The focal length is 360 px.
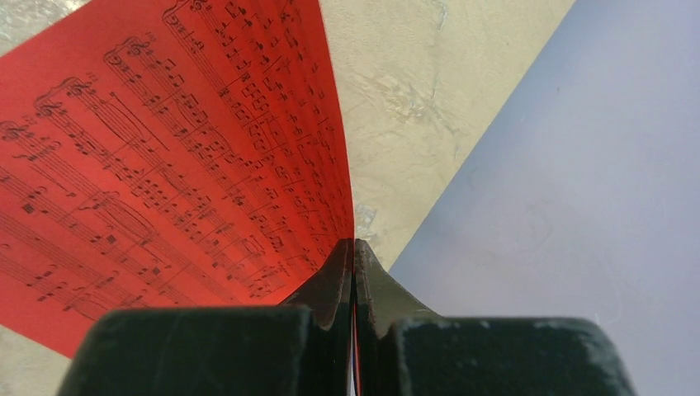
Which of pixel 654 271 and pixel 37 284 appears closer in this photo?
pixel 37 284

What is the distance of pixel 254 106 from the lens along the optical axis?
0.20 meters

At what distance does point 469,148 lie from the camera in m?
0.32

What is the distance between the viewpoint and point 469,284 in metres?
0.30

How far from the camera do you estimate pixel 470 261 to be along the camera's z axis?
0.995 feet

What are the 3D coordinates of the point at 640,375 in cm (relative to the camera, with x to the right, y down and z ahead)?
(16.2, 9.9, 20.3)

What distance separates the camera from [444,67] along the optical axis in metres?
0.28

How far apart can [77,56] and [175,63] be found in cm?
4.1

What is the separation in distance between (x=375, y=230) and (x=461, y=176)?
4.02 inches

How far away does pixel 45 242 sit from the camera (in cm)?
18.6

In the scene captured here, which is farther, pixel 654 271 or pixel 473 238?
pixel 473 238

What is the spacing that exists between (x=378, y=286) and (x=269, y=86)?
144 mm

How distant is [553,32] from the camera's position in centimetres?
32.2

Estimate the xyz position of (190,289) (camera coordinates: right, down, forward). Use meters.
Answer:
(-0.108, 0.056, 0.231)

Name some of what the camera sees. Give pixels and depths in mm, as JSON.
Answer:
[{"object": "red sheet", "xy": [165, 148], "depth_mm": 197}]

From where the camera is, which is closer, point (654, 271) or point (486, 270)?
point (654, 271)

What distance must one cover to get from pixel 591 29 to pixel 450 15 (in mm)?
155

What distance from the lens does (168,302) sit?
0.23 metres
